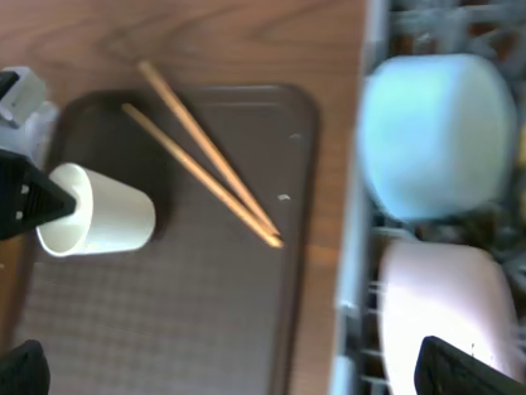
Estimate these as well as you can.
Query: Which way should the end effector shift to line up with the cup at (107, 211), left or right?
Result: Left
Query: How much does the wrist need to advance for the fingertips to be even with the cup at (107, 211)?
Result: 25 centimeters
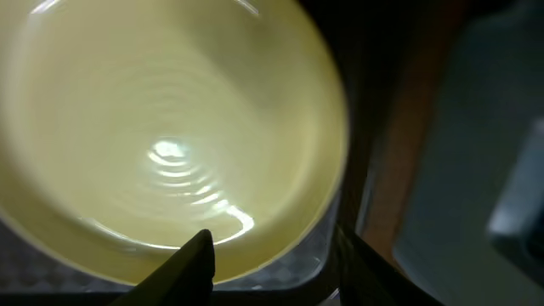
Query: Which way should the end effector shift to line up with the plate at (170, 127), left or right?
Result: Left
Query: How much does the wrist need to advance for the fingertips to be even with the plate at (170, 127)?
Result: 7 centimeters
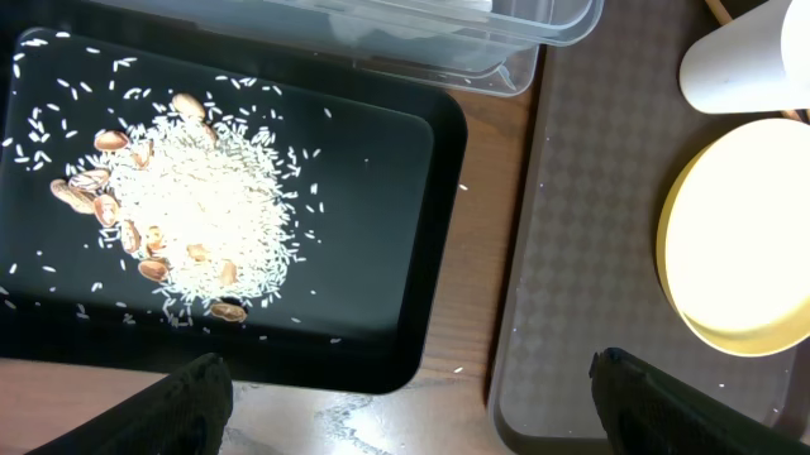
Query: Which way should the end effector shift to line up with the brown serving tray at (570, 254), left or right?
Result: Right
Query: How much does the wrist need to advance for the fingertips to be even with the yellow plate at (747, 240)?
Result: 22 centimeters
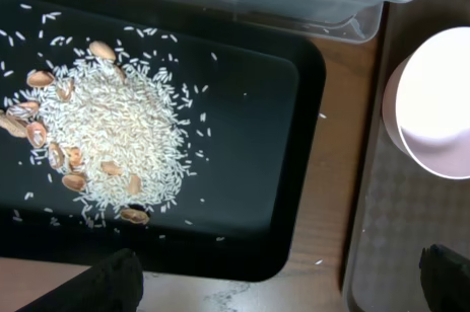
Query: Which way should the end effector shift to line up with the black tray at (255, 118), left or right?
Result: Left
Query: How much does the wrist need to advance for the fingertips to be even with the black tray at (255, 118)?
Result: 19 centimeters
